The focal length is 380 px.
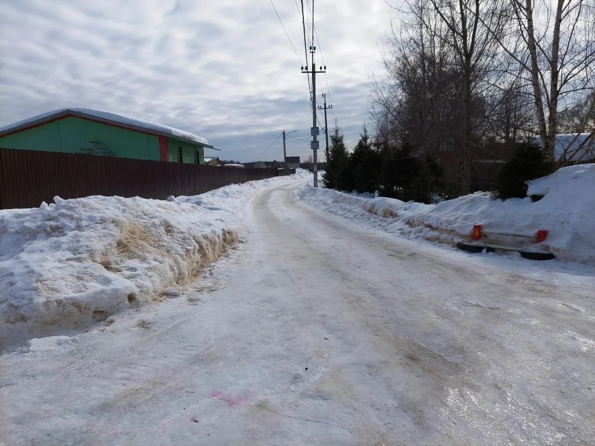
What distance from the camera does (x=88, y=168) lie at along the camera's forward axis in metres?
12.6

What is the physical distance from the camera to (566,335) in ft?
13.2

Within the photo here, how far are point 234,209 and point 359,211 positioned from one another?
17.8ft

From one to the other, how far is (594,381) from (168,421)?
337 centimetres

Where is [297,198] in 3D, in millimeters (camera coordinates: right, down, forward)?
(19, -1597, 25469)

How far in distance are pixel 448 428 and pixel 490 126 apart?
16276 millimetres

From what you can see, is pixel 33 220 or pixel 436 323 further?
pixel 33 220

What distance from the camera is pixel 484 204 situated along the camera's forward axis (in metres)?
9.51

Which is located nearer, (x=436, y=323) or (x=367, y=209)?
(x=436, y=323)

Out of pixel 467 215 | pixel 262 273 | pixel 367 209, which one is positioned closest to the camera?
pixel 262 273

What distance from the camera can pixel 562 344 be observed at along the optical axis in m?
3.81

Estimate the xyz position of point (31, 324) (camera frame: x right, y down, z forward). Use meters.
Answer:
(-2.74, 1.05, 3.96)

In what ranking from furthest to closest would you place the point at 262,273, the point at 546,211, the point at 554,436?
the point at 546,211 > the point at 262,273 > the point at 554,436

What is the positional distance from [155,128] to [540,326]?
24278mm

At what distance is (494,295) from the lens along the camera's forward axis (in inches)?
213

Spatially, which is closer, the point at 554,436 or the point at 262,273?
the point at 554,436

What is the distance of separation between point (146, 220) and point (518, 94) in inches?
528

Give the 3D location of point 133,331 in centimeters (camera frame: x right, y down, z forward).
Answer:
(-179, 119, 421)

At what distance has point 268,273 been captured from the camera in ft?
22.2

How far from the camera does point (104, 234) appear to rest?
5.57 m

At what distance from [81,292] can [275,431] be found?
2.98 meters

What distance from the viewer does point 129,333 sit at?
13.7ft

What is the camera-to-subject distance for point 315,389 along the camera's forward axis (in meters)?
3.11
